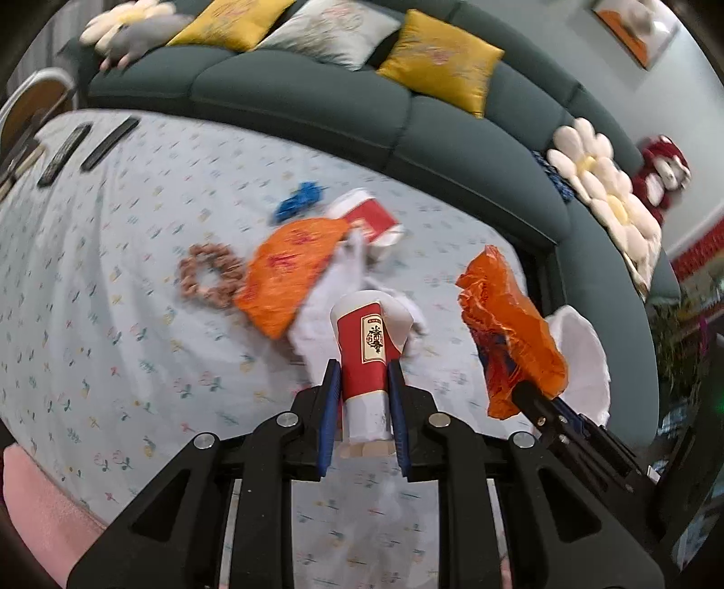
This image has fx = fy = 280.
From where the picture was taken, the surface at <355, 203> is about 34.1 cm away.
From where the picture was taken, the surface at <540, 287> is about 93.3 cm away.
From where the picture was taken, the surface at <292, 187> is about 37.1 cm away.
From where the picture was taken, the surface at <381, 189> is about 42.4 cm away.
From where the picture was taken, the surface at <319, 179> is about 39.4 cm away.
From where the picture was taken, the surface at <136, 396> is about 19.0 cm away.
